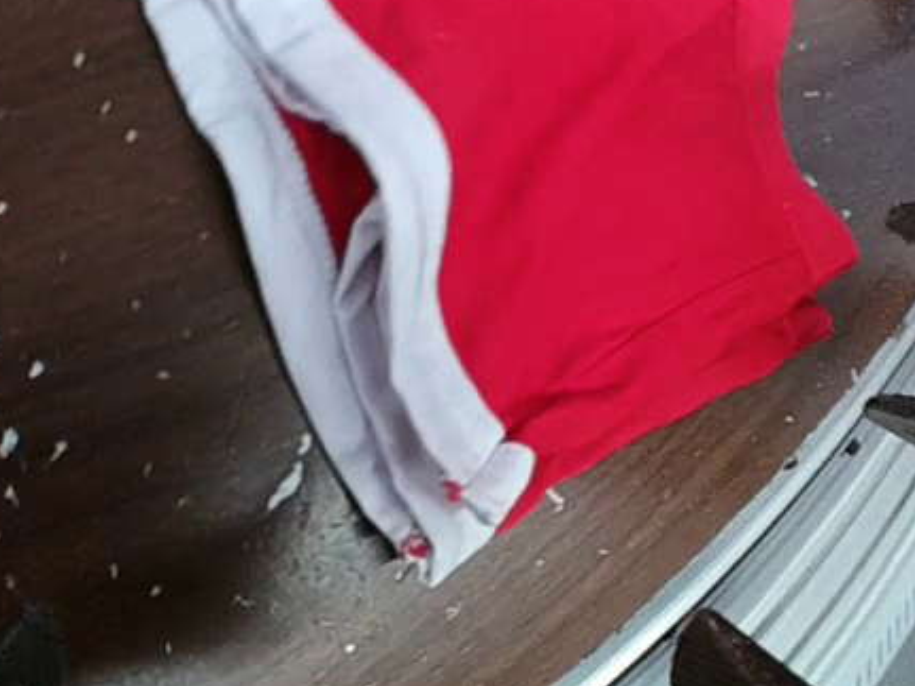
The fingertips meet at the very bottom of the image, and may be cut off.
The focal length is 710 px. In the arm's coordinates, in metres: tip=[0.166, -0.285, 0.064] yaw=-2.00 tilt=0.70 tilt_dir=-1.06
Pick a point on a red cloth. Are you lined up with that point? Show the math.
Red cloth: at (580, 3)
Going straight down, the gripper lands at: (255, 569)
Gap right in the picture ≈ 0.081 m
Gap up in the picture ≈ 0.139 m
Picture right, in the arm's axes = (cos(yaw), sin(yaw)) = (cos(-2.00), sin(-2.00)) = (-0.416, -0.909)
Picture up, in the arm's axes = (-sin(yaw), cos(yaw)) = (0.909, -0.416)
Move = gap right · picture right + gap up · picture up = 0.081 · (-0.416, -0.909) + 0.139 · (0.909, -0.416) = (0.093, -0.131) m
Target = tip + move = (0.166, -0.285) + (0.093, -0.131) = (0.259, -0.416) m
Length of the move = √(0.093² + (-0.131)²) = 0.161 m
Lined up (within 0.02 m)? 0.161 ≥ 0.02, so no
